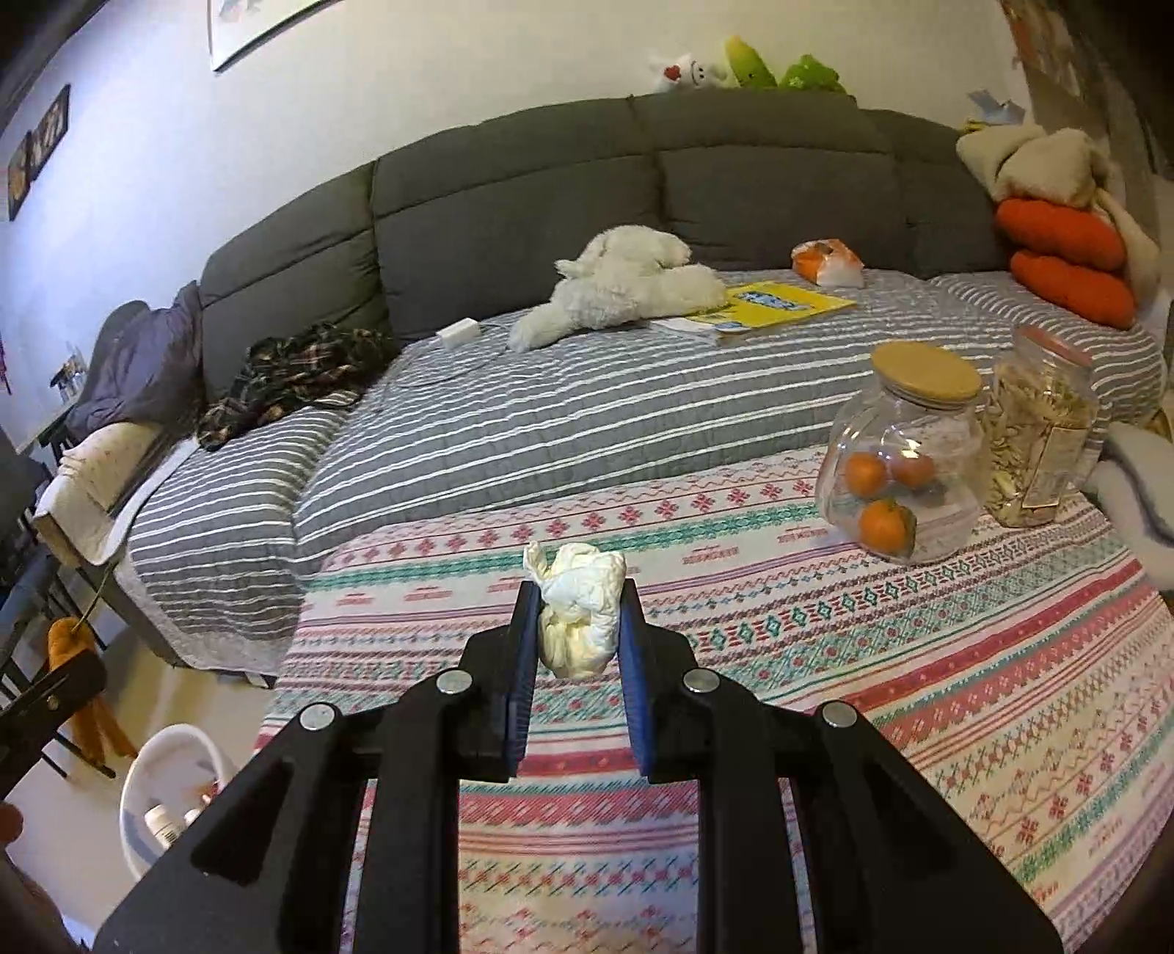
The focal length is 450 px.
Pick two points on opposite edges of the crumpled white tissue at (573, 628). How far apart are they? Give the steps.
True size ≈ 3.6 cm
Endpoints: (573, 680), (575, 543)
Apparent size = √((575 − 573)² + (680 − 543)²) = 137 px
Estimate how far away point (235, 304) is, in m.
0.77
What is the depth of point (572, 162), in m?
0.71
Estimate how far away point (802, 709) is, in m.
0.20
